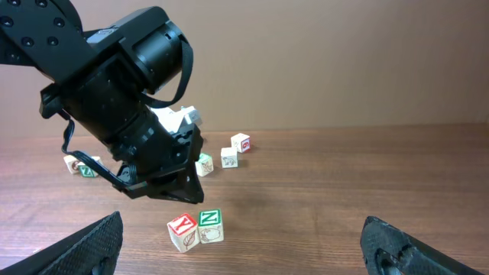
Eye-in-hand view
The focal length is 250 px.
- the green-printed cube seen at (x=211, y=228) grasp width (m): 0.032
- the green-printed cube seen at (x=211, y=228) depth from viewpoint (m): 0.318
